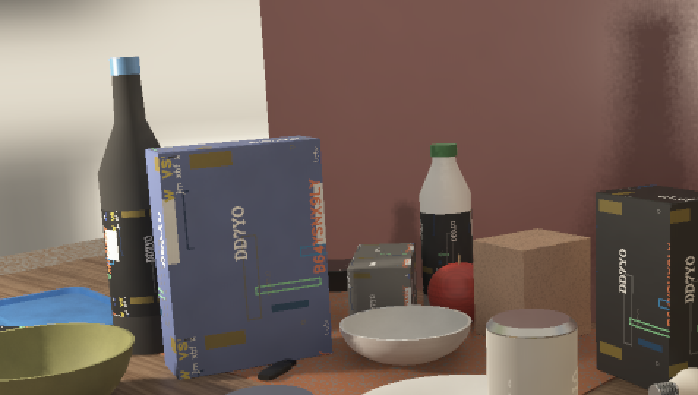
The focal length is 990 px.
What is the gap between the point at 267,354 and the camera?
95.1cm

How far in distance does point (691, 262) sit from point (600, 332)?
0.12 metres

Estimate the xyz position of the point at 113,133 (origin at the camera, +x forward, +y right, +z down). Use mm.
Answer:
(1002, -238, -64)

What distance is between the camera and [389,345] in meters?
0.89

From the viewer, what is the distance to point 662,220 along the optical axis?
31.33 inches

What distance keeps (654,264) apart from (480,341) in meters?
0.24

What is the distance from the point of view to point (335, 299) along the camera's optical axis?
1.20 m

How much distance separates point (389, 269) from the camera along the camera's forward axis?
1.02m

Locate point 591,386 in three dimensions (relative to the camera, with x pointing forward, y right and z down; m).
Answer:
(0.846, 0.208, 0.162)

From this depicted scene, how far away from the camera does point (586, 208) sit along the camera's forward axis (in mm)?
1333

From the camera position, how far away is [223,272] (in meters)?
0.92

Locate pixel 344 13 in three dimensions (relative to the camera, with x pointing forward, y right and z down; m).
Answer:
(1.623, -0.007, -0.296)

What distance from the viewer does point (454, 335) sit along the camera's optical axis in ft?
2.98

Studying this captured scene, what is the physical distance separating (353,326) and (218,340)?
0.453ft

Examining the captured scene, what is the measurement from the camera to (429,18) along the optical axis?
1492 mm
